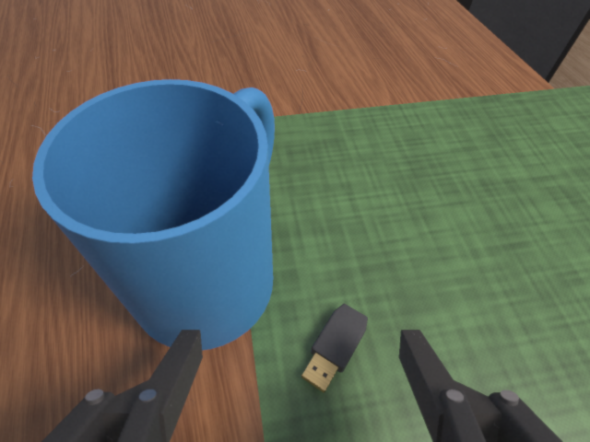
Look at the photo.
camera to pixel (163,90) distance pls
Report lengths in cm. Somewhere near 14.7 centimetres.
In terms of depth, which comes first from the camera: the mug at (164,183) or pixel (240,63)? The mug at (164,183) is closer to the camera.
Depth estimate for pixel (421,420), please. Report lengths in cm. Maybe 16.8 centimetres.
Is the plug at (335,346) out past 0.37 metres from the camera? no
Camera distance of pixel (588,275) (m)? 0.212 metres from the camera.
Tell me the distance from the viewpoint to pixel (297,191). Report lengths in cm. I'd estimate 24.0 centimetres.
